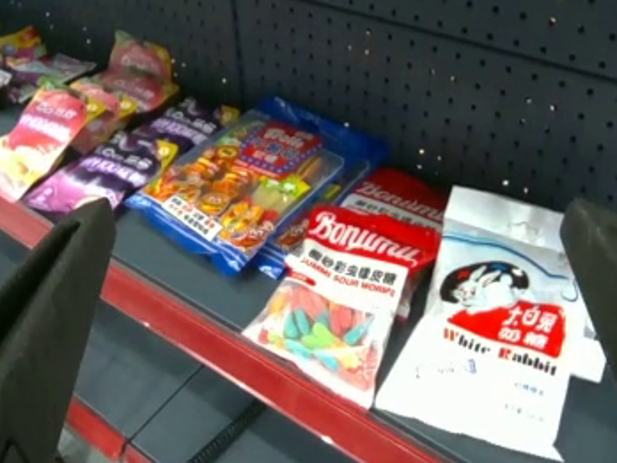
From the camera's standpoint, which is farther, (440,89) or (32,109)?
(32,109)

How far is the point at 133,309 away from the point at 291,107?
295 mm

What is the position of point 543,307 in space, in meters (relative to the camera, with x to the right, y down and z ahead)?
(0.188, 0.061, 0.472)

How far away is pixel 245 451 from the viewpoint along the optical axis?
0.842 meters

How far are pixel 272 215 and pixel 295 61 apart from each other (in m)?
0.209

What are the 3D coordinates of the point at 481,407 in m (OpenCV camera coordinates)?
(0.130, 0.133, 0.442)

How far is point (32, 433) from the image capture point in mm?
86

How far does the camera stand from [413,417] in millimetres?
452

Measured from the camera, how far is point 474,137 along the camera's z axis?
0.607 m

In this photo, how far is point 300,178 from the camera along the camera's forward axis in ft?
2.022

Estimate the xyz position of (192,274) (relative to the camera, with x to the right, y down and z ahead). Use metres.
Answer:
(-0.112, 0.042, 0.561)

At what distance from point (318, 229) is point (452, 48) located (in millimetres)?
213

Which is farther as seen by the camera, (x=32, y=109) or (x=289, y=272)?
(x=32, y=109)

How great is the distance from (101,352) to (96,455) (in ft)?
0.545

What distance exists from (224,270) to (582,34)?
36.7cm

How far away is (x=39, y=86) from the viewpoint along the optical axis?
81.3 centimetres

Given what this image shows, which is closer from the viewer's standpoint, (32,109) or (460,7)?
(460,7)

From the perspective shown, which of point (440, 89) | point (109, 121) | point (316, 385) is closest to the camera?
point (316, 385)

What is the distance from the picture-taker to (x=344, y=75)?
2.137 feet

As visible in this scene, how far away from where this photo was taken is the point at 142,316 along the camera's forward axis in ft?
1.842

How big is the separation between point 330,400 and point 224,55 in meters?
0.469

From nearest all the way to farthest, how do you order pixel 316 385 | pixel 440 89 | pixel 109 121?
pixel 316 385
pixel 440 89
pixel 109 121

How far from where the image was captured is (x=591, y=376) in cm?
46.4
